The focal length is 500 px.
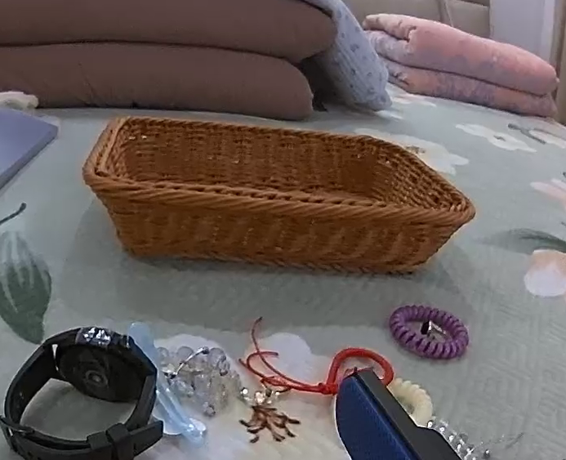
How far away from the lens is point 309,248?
0.36 metres

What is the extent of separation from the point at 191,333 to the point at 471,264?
0.894 feet

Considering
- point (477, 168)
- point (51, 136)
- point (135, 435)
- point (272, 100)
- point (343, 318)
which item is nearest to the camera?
point (135, 435)

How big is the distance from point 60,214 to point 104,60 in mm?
420

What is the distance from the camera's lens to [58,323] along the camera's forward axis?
270mm

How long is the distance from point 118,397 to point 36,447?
5.5cm

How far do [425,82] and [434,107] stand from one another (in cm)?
21.9

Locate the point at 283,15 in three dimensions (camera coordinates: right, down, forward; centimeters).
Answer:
(1.8, -35.5, 79.5)

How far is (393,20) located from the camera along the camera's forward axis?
1528 millimetres

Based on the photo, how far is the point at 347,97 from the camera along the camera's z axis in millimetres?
964

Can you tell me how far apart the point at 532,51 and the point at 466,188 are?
2.15m

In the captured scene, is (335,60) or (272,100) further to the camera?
(335,60)

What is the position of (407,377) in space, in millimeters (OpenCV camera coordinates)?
(77, 84, 286)

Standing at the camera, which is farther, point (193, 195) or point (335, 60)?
point (335, 60)

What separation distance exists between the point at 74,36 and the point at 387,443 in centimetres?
77.6

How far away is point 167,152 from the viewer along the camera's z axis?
0.47 meters

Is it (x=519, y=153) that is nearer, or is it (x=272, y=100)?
(x=272, y=100)

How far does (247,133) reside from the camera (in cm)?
48.0

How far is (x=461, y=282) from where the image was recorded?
40.2cm

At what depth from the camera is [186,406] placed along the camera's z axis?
23.3 cm

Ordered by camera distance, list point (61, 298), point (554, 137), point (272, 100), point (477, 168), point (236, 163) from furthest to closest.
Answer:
point (554, 137) → point (272, 100) → point (477, 168) → point (236, 163) → point (61, 298)

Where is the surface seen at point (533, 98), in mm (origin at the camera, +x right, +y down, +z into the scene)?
(879, -421, 1523)

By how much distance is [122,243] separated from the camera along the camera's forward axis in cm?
35.3
